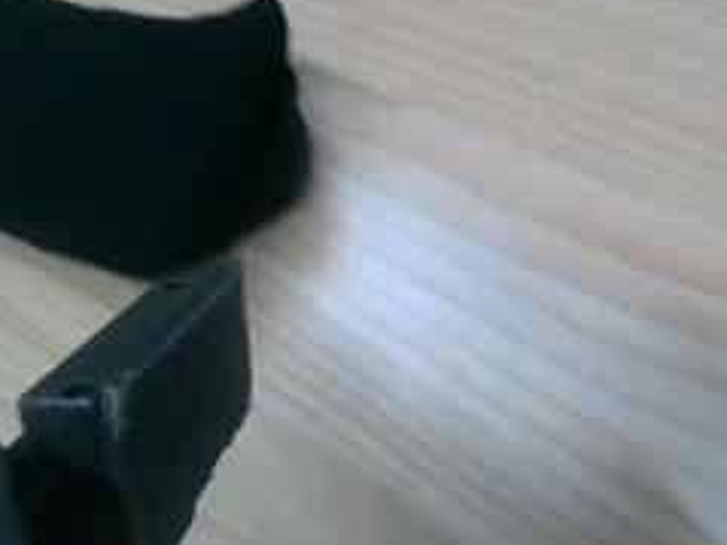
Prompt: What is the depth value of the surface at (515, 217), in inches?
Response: 6.1 in

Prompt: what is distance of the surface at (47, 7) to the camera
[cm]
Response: 21.2 cm

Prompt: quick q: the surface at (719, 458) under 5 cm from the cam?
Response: no

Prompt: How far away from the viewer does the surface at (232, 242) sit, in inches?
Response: 6.6 in

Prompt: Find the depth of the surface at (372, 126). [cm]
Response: 18.2 cm

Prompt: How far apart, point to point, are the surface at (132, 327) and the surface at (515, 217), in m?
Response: 0.100 m

